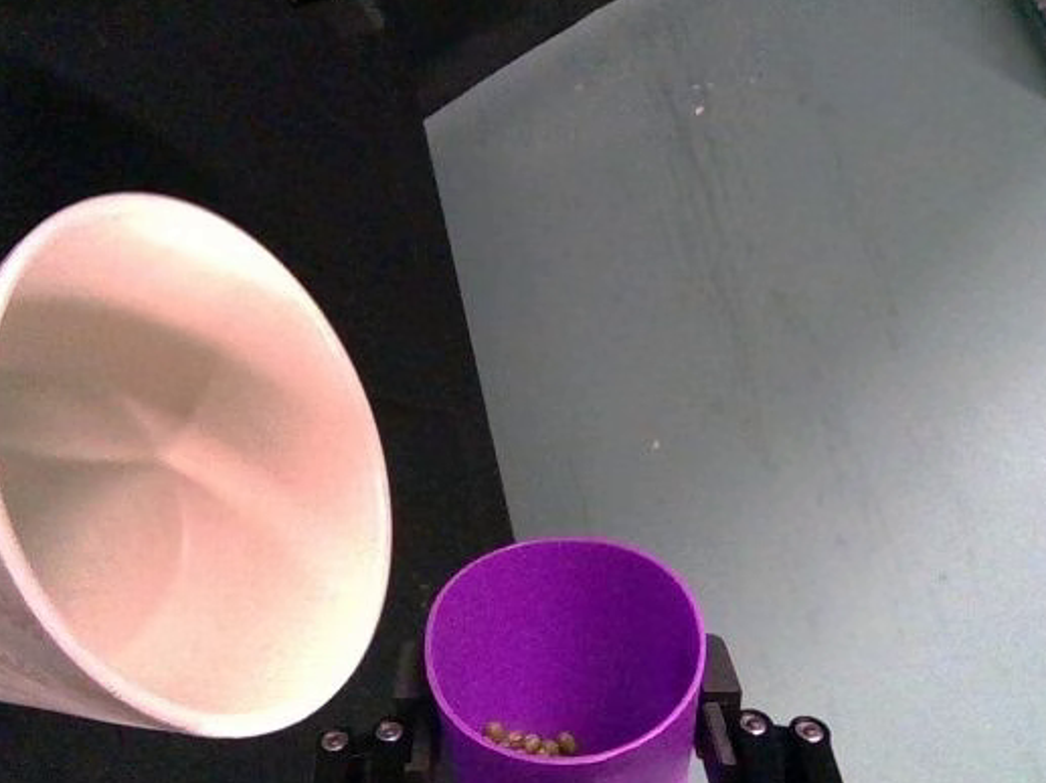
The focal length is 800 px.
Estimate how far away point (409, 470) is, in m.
0.42
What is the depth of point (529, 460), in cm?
82.7
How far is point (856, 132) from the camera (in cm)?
74.5
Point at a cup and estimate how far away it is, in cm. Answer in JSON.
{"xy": [126, 486], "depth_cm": 24.7}
